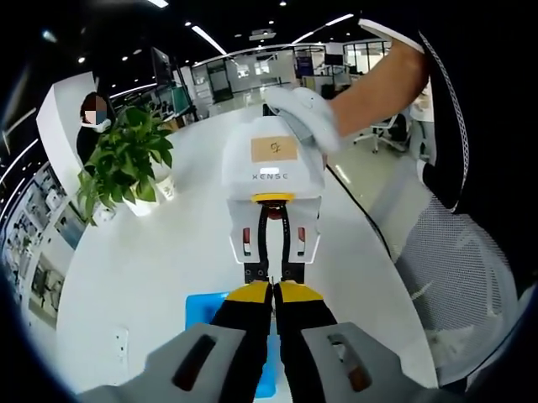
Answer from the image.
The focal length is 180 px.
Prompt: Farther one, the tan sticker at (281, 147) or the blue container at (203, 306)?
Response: the blue container

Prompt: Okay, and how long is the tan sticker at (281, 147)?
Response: ~2.6 centimetres

